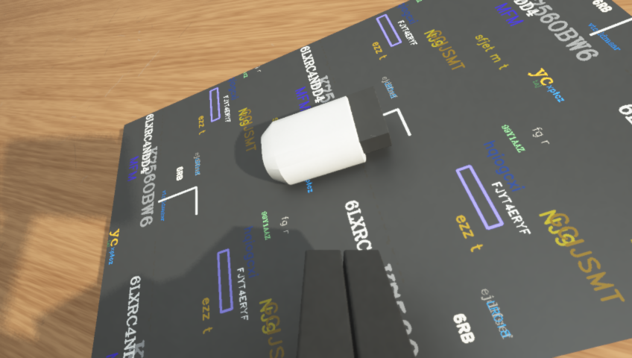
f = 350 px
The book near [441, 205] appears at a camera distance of 12.1cm.
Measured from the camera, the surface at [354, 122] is 13.0cm away.
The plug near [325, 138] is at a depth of 12.7cm.
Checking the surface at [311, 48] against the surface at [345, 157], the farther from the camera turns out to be the surface at [311, 48].
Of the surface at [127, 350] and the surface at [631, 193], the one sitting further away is the surface at [127, 350].
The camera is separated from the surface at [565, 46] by 13.5cm.
